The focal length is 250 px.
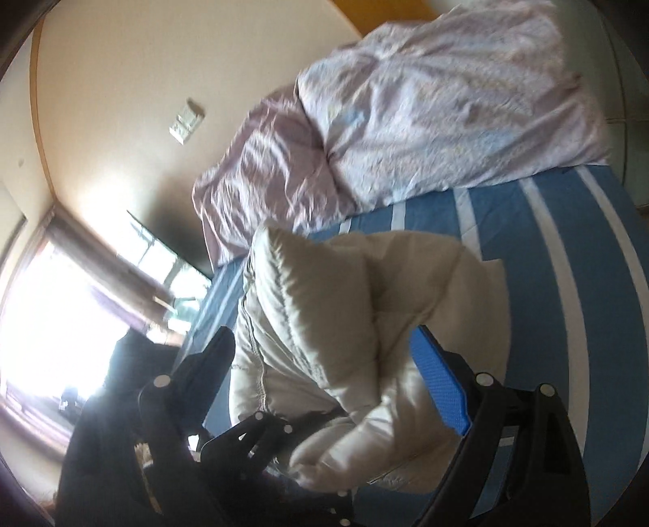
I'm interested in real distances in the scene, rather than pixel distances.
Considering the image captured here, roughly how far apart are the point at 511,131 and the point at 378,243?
30.3cm

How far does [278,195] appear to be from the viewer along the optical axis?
57.6 centimetres

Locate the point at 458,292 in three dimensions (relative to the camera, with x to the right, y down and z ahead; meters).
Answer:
(0.098, 0.020, 0.160)

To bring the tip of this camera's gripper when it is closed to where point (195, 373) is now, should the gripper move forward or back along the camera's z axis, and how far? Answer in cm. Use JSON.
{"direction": "back", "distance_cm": 5.3}

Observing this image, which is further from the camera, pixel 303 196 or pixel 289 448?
pixel 303 196

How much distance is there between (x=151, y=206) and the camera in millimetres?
1135

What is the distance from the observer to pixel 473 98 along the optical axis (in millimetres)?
257

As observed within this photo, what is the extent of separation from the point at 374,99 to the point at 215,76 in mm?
457

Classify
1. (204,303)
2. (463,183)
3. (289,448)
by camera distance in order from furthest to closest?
(204,303) → (463,183) → (289,448)

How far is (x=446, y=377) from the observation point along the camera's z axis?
7.4 cm

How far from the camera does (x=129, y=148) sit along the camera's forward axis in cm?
76.9

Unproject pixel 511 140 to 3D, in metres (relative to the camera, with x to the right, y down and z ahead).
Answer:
(0.286, -0.189, 0.262)

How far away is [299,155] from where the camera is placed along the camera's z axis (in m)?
0.509

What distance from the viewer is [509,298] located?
243 millimetres

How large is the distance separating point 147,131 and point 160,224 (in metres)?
0.575

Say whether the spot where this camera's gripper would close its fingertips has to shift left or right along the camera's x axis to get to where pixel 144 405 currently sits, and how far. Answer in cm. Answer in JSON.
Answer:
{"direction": "left", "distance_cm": 6.0}

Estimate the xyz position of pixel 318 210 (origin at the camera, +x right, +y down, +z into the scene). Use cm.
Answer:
(-1.2, -12.0, 54.4)

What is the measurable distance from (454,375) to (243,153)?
2.186 ft

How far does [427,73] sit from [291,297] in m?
0.377

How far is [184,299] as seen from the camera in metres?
2.104

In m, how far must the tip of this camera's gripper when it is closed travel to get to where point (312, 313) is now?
0.029

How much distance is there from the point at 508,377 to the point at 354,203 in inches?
17.32

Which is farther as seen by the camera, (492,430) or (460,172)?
(460,172)

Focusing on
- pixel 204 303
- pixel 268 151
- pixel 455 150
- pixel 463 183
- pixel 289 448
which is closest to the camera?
pixel 289 448

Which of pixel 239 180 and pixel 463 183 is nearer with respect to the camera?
pixel 463 183

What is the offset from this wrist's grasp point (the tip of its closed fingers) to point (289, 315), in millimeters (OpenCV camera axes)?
(-23, -3, 29)

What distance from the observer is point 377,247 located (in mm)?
201
